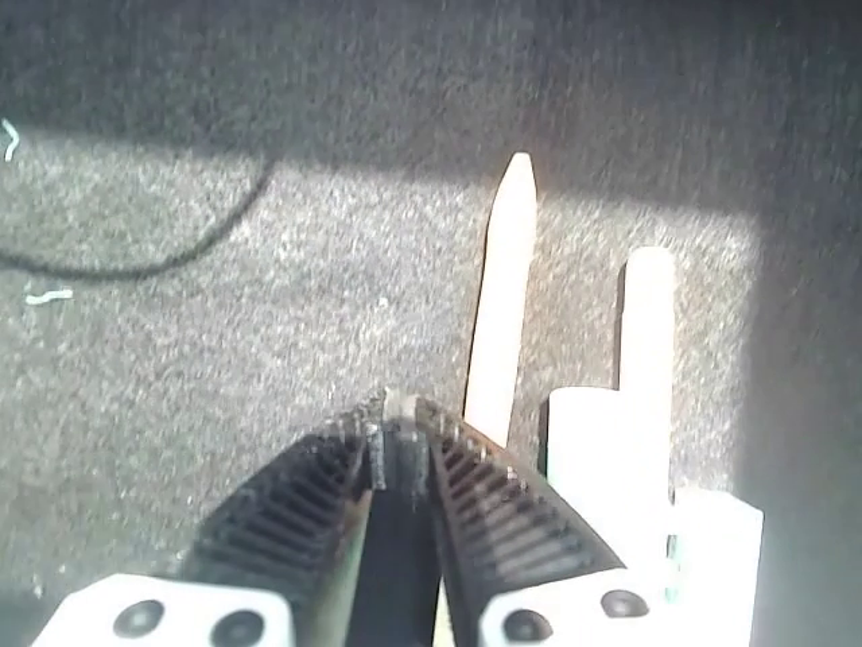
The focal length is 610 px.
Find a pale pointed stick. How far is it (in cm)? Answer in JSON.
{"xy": [499, 309], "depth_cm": 16.0}
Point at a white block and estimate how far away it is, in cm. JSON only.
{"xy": [605, 452], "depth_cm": 16.4}
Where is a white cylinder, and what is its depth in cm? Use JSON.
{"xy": [648, 324], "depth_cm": 16.6}
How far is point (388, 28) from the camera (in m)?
0.161
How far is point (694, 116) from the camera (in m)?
0.168
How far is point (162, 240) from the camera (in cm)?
15.6
